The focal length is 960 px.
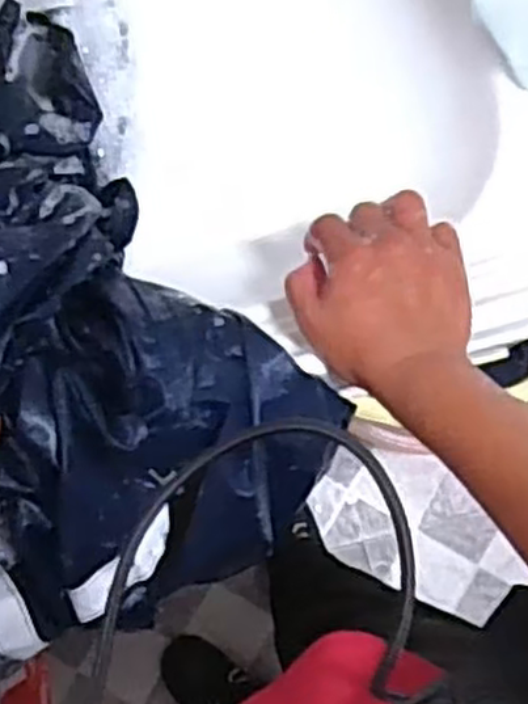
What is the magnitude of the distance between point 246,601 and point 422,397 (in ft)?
3.094

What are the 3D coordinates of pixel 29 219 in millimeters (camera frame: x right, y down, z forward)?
(-146, -82, 593)

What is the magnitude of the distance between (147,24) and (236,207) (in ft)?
0.521

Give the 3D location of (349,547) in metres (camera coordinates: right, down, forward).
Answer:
(0.125, 0.289, 1.414)

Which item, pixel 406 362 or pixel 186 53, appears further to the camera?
pixel 186 53

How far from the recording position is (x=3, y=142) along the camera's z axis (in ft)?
2.152

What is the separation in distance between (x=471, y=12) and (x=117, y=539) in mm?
417

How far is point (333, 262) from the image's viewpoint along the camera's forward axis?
578 millimetres

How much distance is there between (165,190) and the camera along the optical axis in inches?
29.53

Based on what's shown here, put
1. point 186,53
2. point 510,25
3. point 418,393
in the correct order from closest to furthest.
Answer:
point 418,393
point 510,25
point 186,53

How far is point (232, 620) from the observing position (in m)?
1.382

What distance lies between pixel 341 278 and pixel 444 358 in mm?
78

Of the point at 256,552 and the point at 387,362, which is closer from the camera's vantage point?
the point at 387,362

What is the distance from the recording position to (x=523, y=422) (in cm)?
46.1

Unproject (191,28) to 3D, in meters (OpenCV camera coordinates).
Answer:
(-0.057, -0.251, 0.758)

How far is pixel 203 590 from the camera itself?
4.525ft

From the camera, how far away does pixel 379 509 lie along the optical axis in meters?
1.411

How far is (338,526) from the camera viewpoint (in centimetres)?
141.5

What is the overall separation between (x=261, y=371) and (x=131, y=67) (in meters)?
0.324

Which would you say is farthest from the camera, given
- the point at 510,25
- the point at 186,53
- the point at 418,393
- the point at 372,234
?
the point at 186,53

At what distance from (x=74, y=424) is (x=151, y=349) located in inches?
2.41

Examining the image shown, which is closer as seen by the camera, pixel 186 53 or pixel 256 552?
pixel 256 552

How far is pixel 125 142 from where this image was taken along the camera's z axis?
74.8 cm
